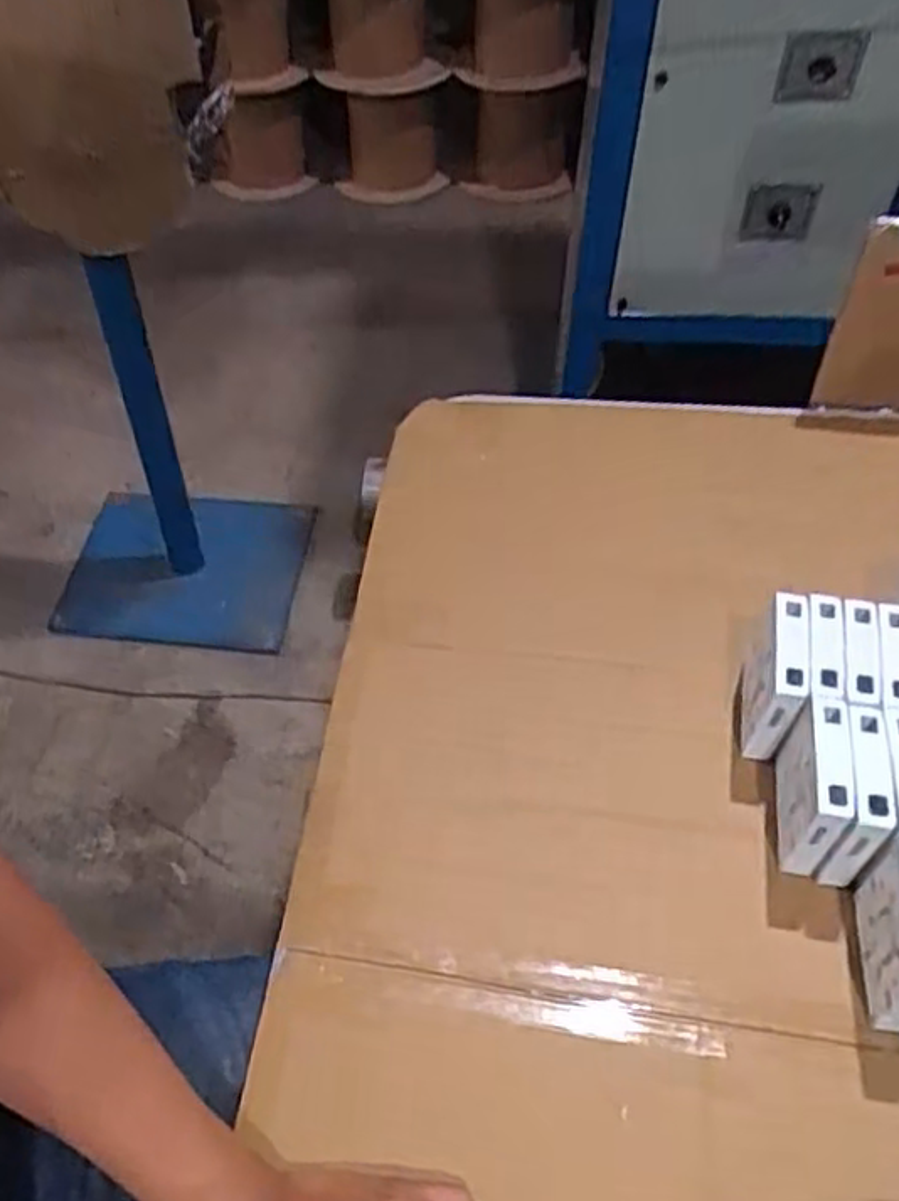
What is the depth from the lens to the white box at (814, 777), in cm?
62.4
